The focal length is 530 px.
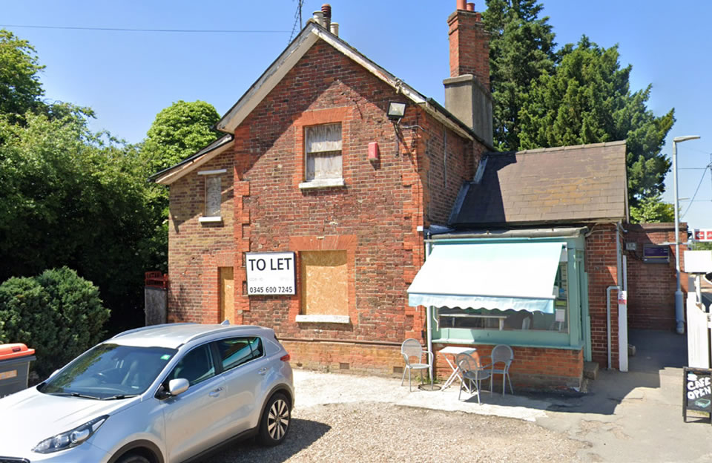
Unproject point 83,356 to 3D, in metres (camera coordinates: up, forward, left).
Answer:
(-1.52, 6.46, 3.31)

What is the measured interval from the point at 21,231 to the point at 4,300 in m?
4.44

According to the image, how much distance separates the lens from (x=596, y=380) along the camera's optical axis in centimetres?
1045

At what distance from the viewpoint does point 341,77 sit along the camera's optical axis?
38.5 feet

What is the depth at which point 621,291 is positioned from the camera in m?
11.3

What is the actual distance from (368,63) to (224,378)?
7.52 metres

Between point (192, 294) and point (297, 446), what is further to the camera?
point (192, 294)

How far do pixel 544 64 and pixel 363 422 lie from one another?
92.1 feet

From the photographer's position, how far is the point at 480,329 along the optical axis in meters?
10.4

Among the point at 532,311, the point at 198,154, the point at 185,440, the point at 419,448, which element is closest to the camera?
the point at 185,440

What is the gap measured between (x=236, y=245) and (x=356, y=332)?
142 inches

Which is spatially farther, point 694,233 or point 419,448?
point 694,233

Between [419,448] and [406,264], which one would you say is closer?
[419,448]

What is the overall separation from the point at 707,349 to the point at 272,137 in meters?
9.51

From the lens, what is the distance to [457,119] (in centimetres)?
1327

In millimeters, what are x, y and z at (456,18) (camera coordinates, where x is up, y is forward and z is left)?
(5985, 14938, -2821)

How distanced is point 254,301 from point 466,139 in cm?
670

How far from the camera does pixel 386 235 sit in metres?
11.2

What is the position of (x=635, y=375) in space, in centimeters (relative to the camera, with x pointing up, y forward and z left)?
(-295, 1089, -571)

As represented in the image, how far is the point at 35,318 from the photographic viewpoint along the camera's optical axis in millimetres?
10609

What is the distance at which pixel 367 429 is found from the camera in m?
7.85

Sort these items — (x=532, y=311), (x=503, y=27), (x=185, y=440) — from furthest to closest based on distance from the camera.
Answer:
(x=503, y=27) > (x=532, y=311) > (x=185, y=440)

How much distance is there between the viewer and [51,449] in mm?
4676
